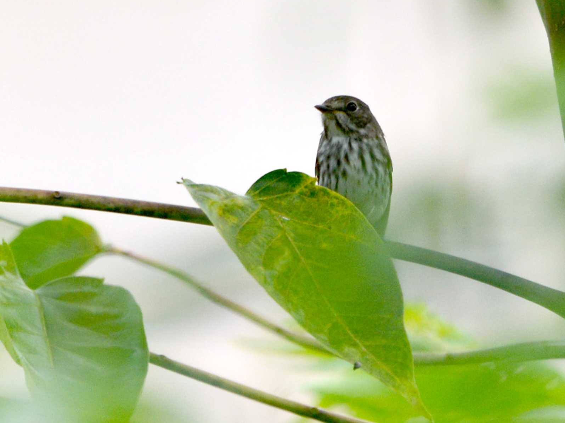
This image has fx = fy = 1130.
the large green leaf seen at (319, 269) measured length	0.15 metres
camera range to the large green leaf seen at (319, 269)	0.51 metres
